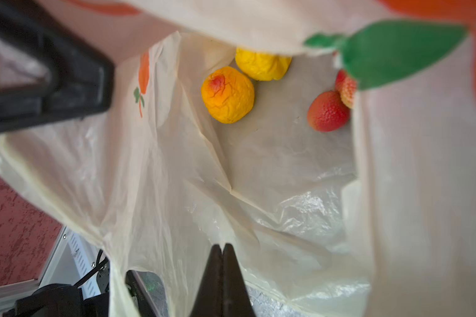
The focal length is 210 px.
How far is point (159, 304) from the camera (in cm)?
29.9
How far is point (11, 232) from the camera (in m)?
0.457
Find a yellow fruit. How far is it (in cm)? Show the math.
Location: (227, 88)
Opposite edges: (213, 73), (244, 116)
Size in pixels = √((244 − 213)² + (116 − 73)²) = 53 px
Physical size ≈ 5.6 cm
Distance = focal length × physical size / size in pixels = 210 × 5.6 / 53 = 22.2 cm
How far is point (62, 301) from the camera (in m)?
0.247
